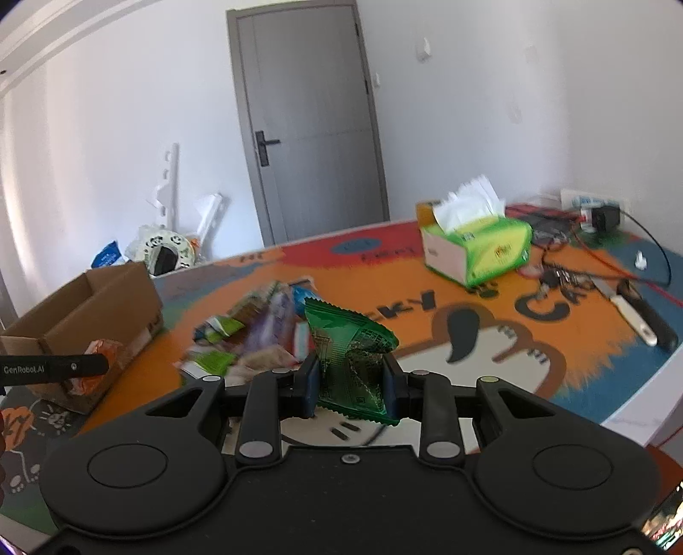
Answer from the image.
Query: Find which of the spot at (112, 217) and the spot at (563, 210) lies farther from the camera.
Result: The spot at (112, 217) sits farther back.
Query: More than 100 cm between the camera and the spot at (412, 148)?
Result: Yes.
Query: Would you say the spot at (344, 127) or the spot at (553, 310) is farther from the camera?
Result: The spot at (344, 127) sits farther back.
Query: How far away does the spot at (421, 181) sit from the point where this was shot? Roughly is fine.
Result: Around 150 cm.
Query: need distance the spot at (563, 210) to the spot at (412, 148)
Roughly is fine.
Result: 105 cm or so.
